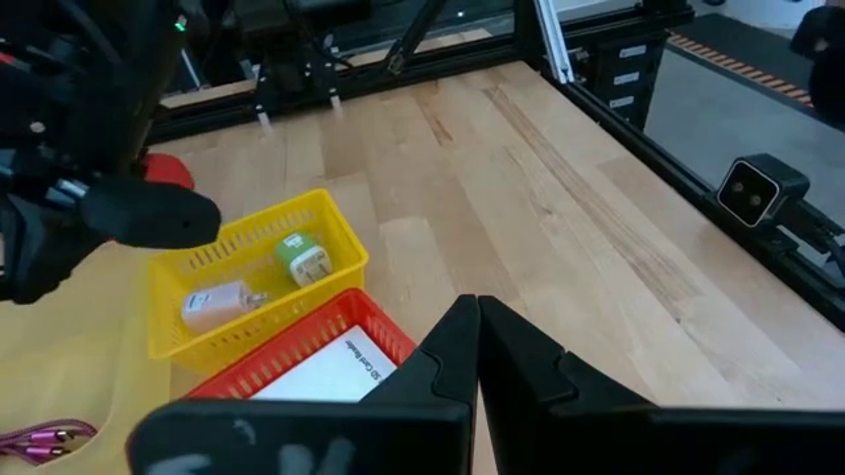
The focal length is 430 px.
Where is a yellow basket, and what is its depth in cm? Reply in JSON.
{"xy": [235, 259], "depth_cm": 36.7}
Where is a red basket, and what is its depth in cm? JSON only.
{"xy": [350, 310], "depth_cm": 28.8}
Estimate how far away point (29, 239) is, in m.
0.188
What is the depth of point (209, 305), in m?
0.313
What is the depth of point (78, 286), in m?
0.355
